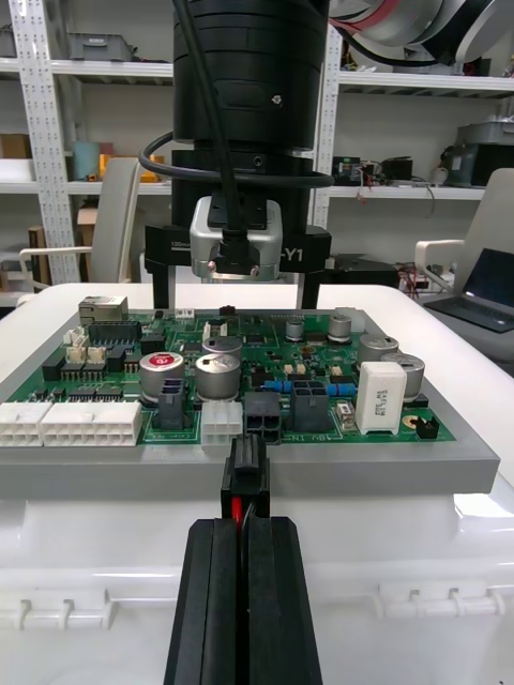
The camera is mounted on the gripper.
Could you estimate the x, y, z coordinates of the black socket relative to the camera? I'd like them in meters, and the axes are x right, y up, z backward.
(0.003, -0.027, -0.146)
